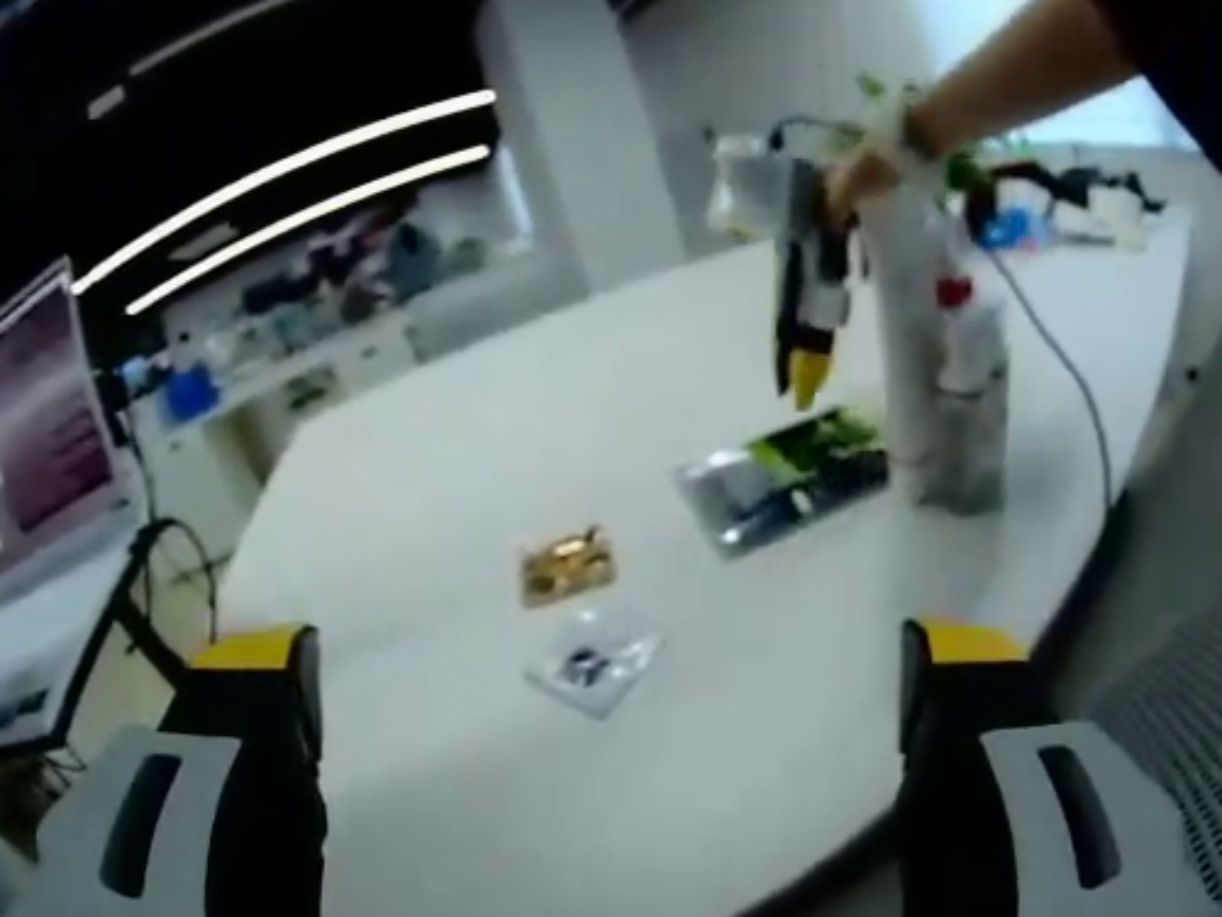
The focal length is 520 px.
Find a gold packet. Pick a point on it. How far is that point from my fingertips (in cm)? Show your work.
Where the fingertips would meet: at (585, 607), depth ≈ 12.4 cm
Gold packet: at (567, 569), depth ≈ 34.0 cm
Ahead = object depth - fingertip depth = 34.0 - 12.4 = 21.6 cm
Right of the fingertips ≈ -1.7 cm
Down from the fingertips ≈ 5.9 cm
Distance = √(ahead² + right² + down²) = √(21.6² + (-1.7)² + 5.9²) = 22.5 cm
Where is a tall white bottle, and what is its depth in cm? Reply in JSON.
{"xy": [906, 332], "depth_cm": 23.6}
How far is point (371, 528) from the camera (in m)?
0.476
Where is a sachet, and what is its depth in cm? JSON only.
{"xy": [786, 476], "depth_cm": 35.1}
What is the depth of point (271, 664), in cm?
7.6
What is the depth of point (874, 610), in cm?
22.3
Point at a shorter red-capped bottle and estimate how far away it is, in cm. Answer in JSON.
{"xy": [967, 406], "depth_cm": 22.7}
